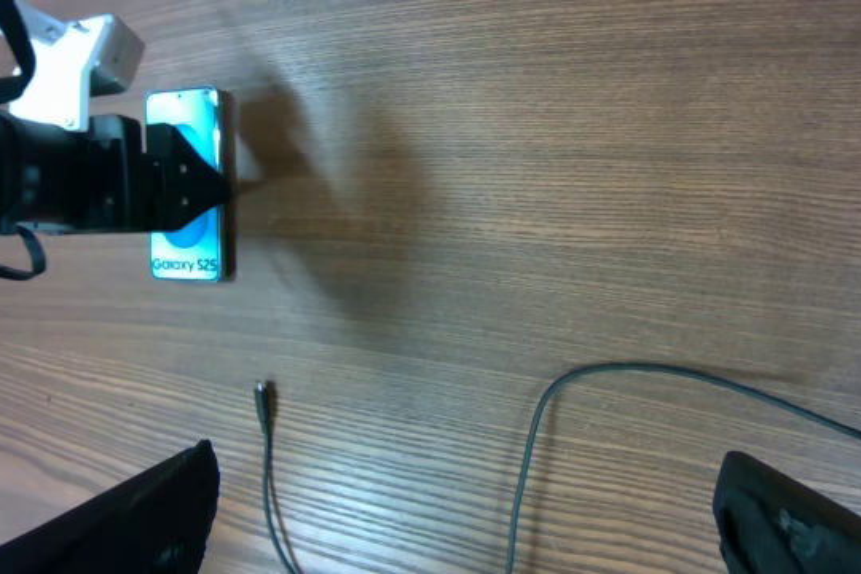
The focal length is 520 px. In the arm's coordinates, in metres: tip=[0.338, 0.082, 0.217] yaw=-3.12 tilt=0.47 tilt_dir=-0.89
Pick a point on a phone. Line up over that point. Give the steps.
Phone: at (187, 249)
Spot straight below the gripper: (582, 323)
Error right in the image ≈ -0.295 m
Error up in the image ≈ 0.042 m
Image right, in the arm's axes = (cos(yaw), sin(yaw)) = (cos(-3.12), sin(-3.12)) = (-1.000, -0.022)
Image up, in the arm's axes = (-sin(yaw), cos(yaw)) = (0.022, -1.000)
Move = error right × image right + error up × image up = -0.295 × (-1.000, -0.022) + 0.042 × (0.022, -1.000) = (0.296, -0.036) m
New position = tip + move = (0.338, 0.082) + (0.296, -0.036) = (0.634, 0.046) m
Distance to move = √(0.296² + (-0.036)²) = 0.298 m
Lined up already (within 0.02 m)? 0.298 ≥ 0.02, so no
